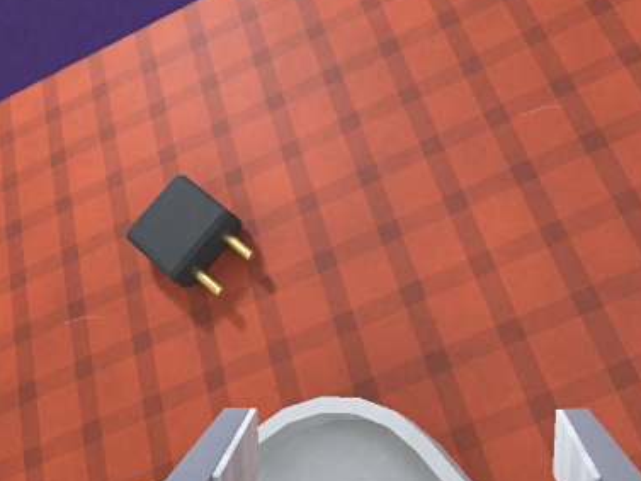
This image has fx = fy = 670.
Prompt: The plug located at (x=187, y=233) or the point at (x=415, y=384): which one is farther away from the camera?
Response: the plug located at (x=187, y=233)

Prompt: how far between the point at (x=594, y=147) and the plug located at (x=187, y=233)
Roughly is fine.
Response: approx. 17 centimeters

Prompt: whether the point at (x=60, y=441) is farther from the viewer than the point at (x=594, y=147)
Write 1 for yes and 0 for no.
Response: 1

